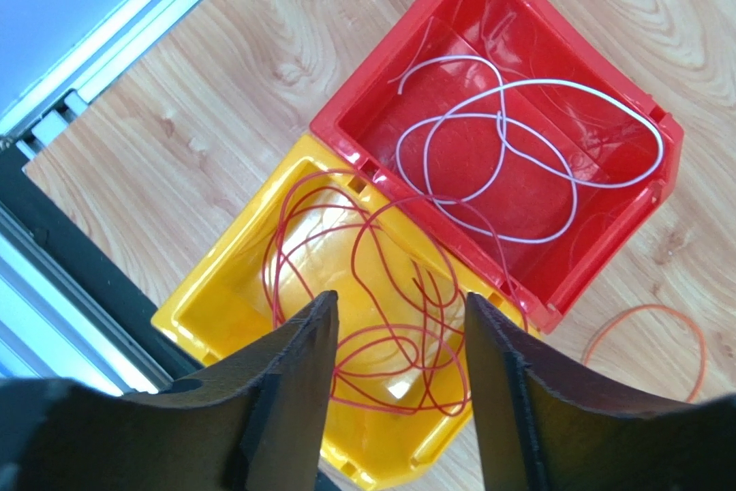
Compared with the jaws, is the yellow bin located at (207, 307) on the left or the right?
left
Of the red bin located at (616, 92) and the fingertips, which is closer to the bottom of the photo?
the fingertips
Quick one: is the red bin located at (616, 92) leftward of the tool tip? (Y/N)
N
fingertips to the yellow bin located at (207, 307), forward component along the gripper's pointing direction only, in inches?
1.7 inches
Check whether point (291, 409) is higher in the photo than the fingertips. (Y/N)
N
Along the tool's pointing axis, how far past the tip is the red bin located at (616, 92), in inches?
4.5 inches
